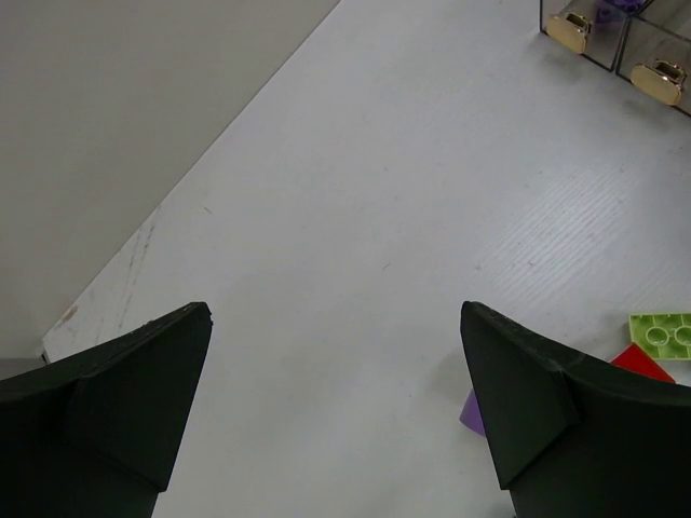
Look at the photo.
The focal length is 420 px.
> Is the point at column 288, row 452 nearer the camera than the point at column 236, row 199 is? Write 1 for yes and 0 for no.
1
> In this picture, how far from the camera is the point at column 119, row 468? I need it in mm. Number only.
93
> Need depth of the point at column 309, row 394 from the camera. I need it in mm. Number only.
391
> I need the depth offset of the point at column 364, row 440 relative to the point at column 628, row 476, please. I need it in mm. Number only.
299
